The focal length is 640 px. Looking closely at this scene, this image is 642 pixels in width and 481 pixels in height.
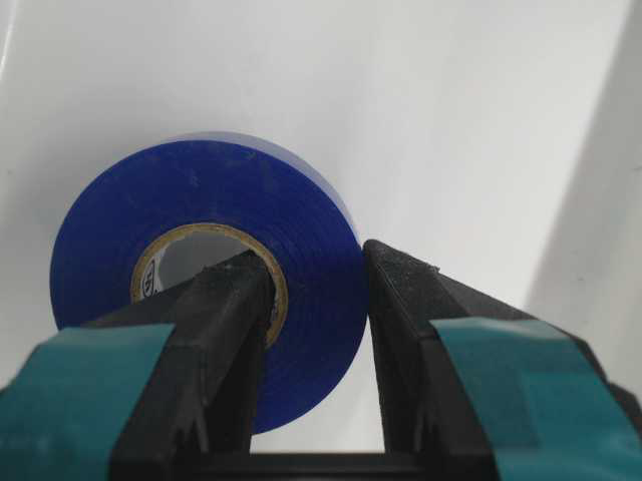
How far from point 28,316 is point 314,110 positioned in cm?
9.9

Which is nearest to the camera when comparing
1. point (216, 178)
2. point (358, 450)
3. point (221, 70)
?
point (216, 178)

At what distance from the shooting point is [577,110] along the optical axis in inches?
7.03

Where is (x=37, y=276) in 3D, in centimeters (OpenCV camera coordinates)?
(-8.1, 1.2, 19.0)

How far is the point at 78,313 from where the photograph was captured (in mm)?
112

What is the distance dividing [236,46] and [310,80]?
0.023m

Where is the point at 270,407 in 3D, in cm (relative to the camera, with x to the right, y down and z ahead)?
(-0.9, 3.7, 13.8)

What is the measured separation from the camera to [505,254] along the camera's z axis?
0.609ft

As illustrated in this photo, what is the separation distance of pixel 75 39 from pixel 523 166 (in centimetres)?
13.1

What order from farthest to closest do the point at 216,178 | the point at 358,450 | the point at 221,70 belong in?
the point at 358,450 > the point at 221,70 > the point at 216,178

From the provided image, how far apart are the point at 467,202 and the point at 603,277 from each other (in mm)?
44

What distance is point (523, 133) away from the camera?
0.590 feet

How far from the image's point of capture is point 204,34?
0.583ft

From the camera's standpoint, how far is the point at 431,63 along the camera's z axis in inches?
6.98

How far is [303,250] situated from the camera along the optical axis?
0.126 meters

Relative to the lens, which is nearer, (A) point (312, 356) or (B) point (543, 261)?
(A) point (312, 356)

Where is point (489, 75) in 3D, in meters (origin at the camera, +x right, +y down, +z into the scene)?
(0.050, -0.045, 0.178)

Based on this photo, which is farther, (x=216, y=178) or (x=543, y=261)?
(x=543, y=261)

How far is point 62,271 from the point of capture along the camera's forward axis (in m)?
0.126

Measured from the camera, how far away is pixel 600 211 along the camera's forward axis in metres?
0.183

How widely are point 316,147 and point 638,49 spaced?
0.093 metres

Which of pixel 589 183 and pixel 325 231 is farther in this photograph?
pixel 589 183

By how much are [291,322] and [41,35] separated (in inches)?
4.47
